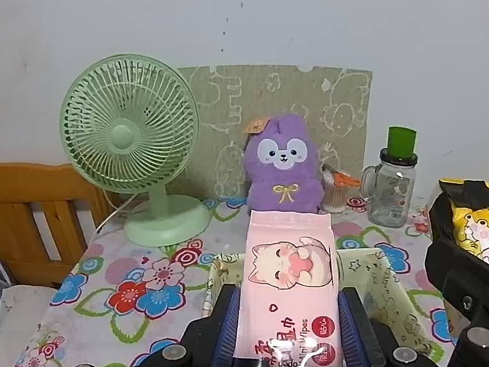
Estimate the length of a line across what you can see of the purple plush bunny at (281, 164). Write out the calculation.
Physical span ≈ 13.4 cm
Endpoints: (245, 168), (317, 161)
Span in pixels = √((317 - 245)² + (168 - 161)²) = 72 px
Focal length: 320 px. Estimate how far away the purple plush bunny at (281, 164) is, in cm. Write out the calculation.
Depth = focal length · physical span / span in pixels = 320 · 13.4 / 72 = 59.6 cm
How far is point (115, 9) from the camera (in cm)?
46.8
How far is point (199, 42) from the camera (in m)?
0.531
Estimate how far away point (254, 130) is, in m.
0.581
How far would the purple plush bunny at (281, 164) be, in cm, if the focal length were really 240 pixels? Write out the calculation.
Depth = focal length · physical span / span in pixels = 240 · 13.4 / 72 = 44.7 cm
